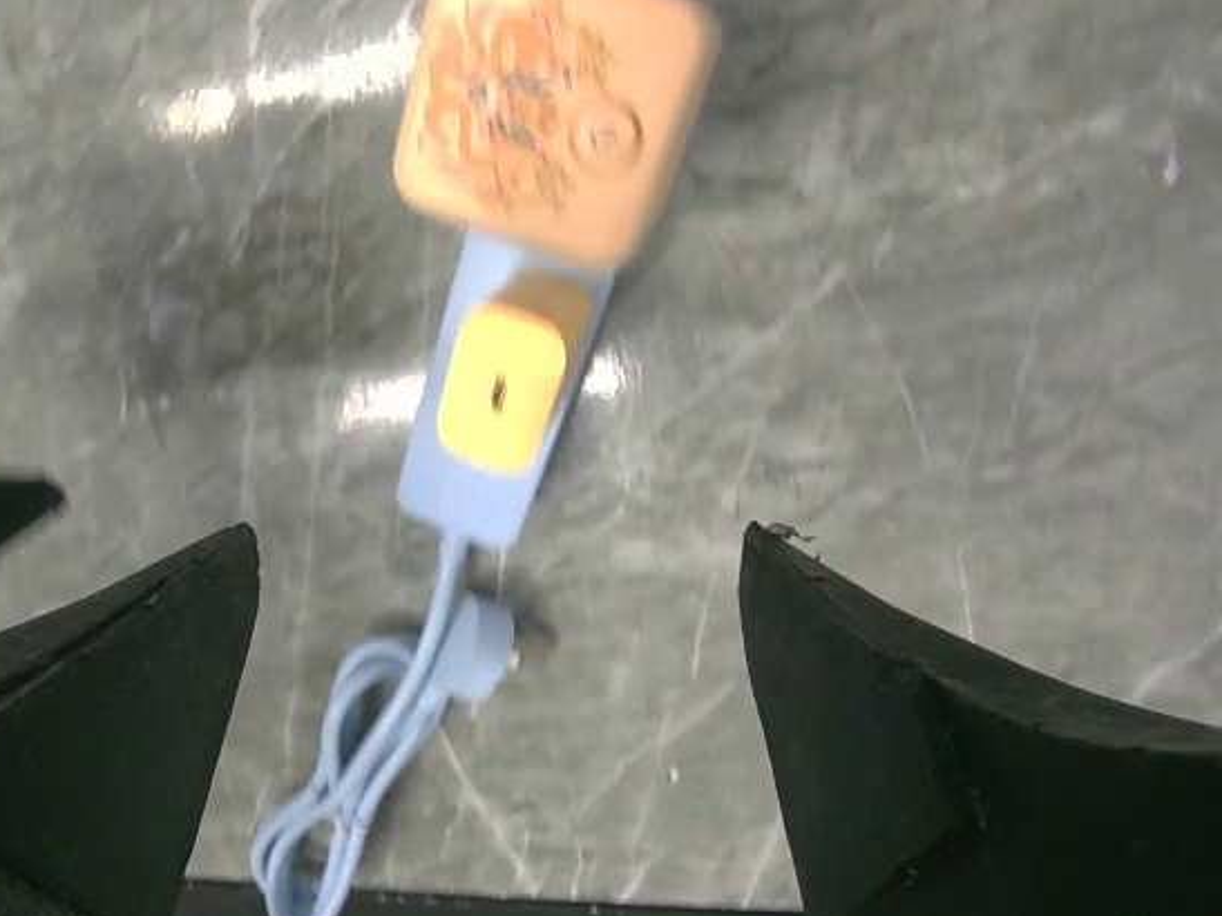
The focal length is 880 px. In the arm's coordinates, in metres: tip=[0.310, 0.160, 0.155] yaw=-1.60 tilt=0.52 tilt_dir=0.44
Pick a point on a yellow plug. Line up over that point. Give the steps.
Yellow plug: pixel (508, 380)
Spot straight below the gripper: (627, 319)
Error right in the picture ≈ -0.019 m
Error up in the picture ≈ 0.002 m
Picture right, in the arm's axes = (cos(yaw), sin(yaw)) = (cos(-1.60), sin(-1.60)) = (-0.029, -1.000)
Picture up, in the arm's axes = (-sin(yaw), cos(yaw)) = (1.000, -0.029)
Move = error right * picture right + error up * picture up = -0.019 * (-0.029, -1.000) + 0.002 * (1.000, -0.029) = (0.003, 0.019) m
Goal = tip + move = (0.310, 0.160) + (0.003, 0.019) = (0.313, 0.179) m
Distance to move = sqrt(0.003^2 + 0.019^2) = 0.019 m
Lined up already (within 0.02 m)? 0.019 < 0.02, so yes
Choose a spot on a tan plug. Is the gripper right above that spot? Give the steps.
Tan plug: pixel (552, 99)
Spot straight below the gripper: (627, 319)
Error right in the picture ≈ -0.005 m
Error up in the picture ≈ 0.069 m
Picture right, in the arm's axes = (cos(yaw), sin(yaw)) = (cos(-1.60), sin(-1.60)) = (-0.029, -1.000)
Picture up, in the arm's axes = (-sin(yaw), cos(yaw)) = (1.000, -0.029)
Move = error right * picture right + error up * picture up = -0.005 * (-0.029, -1.000) + 0.069 * (1.000, -0.029) = (0.069, 0.003) m
Goal = tip + move = (0.310, 0.160) + (0.069, 0.003) = (0.379, 0.163) m
Distance to move = sqrt(0.069^2 + 0.003^2) = 0.069 m
Lined up (within 0.02 m)? 0.069 >= 0.02, so no
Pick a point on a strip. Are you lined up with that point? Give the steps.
Strip: pixel (481, 488)
Spot straight below the gripper: (627, 319)
Error right in the picture ≈ -0.041 m
Error up in the picture ≈ -0.051 m
Picture right, in the arm's axes = (cos(yaw), sin(yaw)) = (cos(-1.60), sin(-1.60)) = (-0.029, -1.000)
Picture up, in the arm's axes = (-sin(yaw), cos(yaw)) = (1.000, -0.029)
Move = error right * picture right + error up * picture up = -0.041 * (-0.029, -1.000) + (-0.051) * (1.000, -0.029) = (-0.050, 0.042) m
Goal = tip + move = (0.310, 0.160) + (-0.050, 0.042) = (0.260, 0.202) m
Distance to move = sqrt((-0.050)^2 + 0.042^2) = 0.065 m
Lined up (within 0.02 m)? 0.065 >= 0.02, so no
